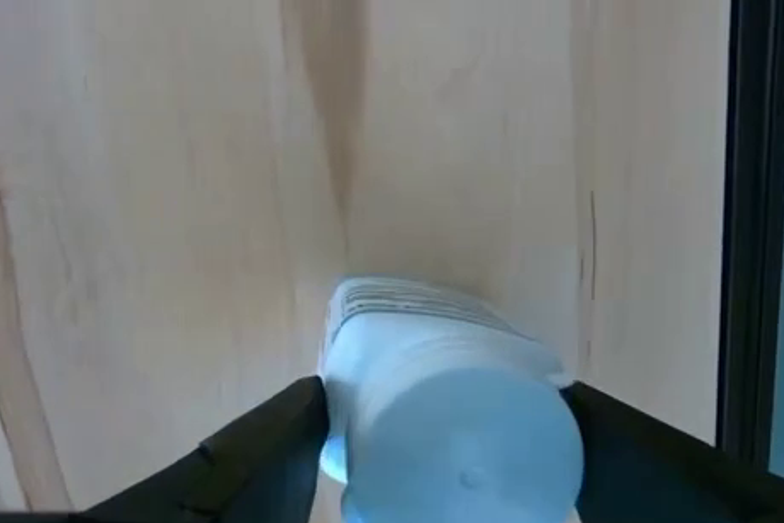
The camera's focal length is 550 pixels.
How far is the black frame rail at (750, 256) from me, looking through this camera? Along the camera's viewing axis, the black frame rail at (750, 256) is 18.1 cm out.
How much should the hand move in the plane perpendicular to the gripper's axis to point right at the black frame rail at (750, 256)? Lining the jaws up with the black frame rail at (750, 256) requires a translation of 10.6 cm right and 1.1 cm up.
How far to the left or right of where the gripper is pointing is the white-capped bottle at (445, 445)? To line the gripper up with the white-capped bottle at (445, 445), it needs to move 0.3 cm left.
